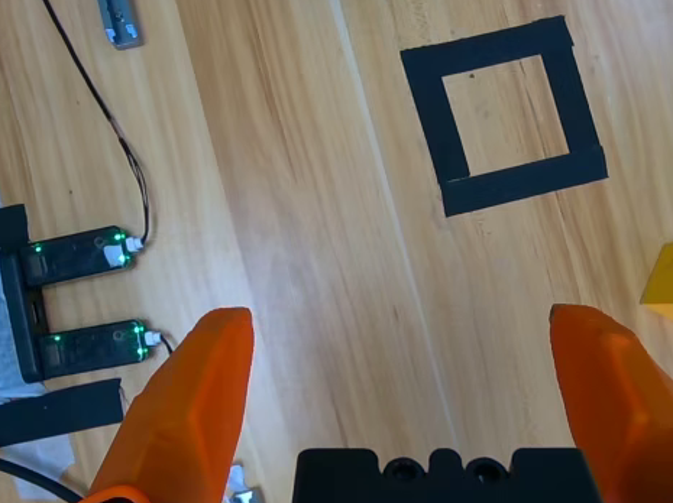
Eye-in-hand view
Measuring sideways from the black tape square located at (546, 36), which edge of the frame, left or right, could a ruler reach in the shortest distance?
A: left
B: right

B

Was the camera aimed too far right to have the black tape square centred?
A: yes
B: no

B

